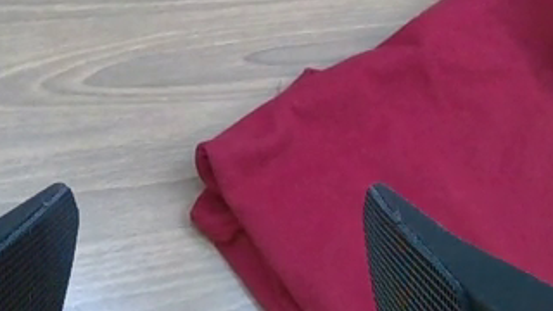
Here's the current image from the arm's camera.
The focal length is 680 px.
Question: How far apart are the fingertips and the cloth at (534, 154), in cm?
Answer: Distance from the fingertips to the cloth at (534, 154): 31.2 cm.

